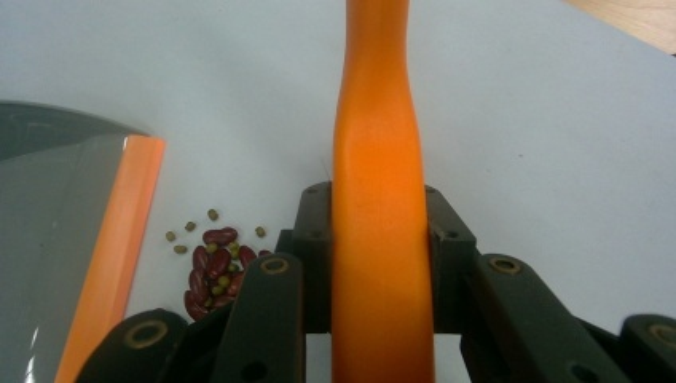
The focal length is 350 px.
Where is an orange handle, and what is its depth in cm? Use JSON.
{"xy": [381, 292], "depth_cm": 7.6}
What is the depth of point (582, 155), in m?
0.165
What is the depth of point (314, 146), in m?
0.173
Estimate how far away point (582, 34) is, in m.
0.189
